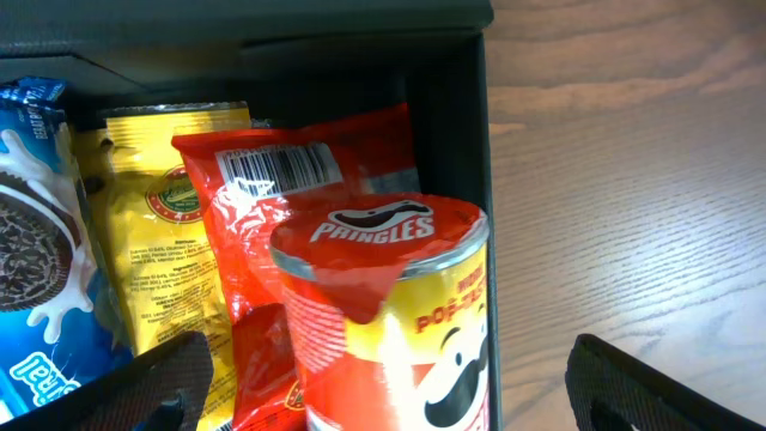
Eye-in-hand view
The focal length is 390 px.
How far should you strafe to line up with the Oreo packet? I need it in inches.
4.0 inches to the left
Would you say the box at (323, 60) is left or right of the gripper?
Left
Please state the horizontal and vertical adjustment that aligns the gripper's axis with the container at (381, 256). I need it in inches.
0.0 inches to the left, 0.7 inches up
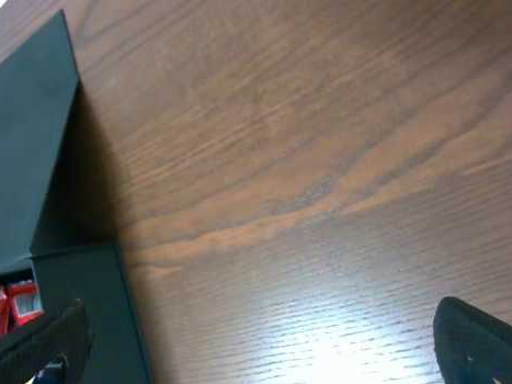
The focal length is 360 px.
How far should you strafe to line up with the red snack packet at (24, 297)? I need it in inches.
8.4 inches to the left
Would you say the lid at (20, 100) is left or right of the gripper?
Left
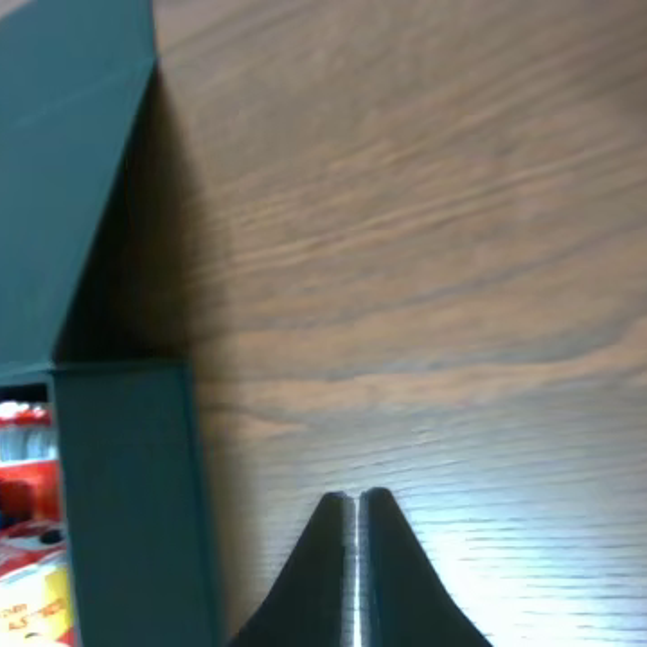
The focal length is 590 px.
How far should you strafe to line up with the lid? I need it in inches.
7.6 inches to the left
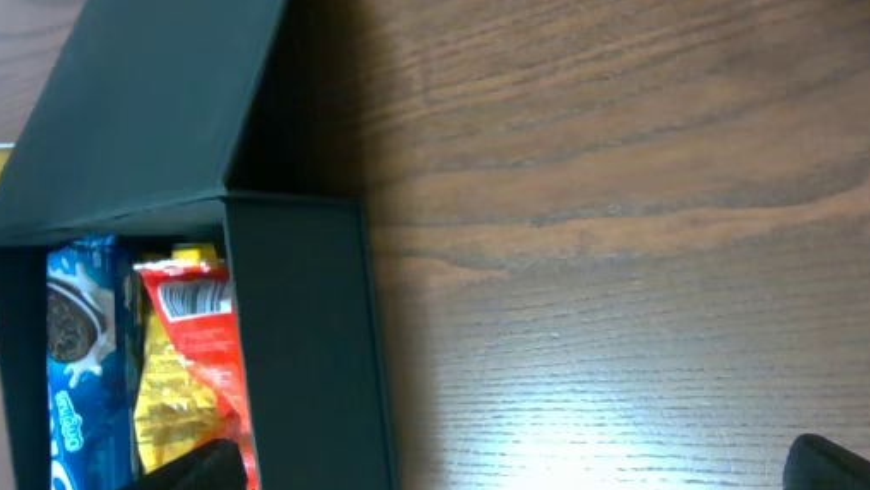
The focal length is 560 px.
How far should you strafe to line up with the red snack packet at (187, 281)? I need it in inches.
6.3 inches to the left
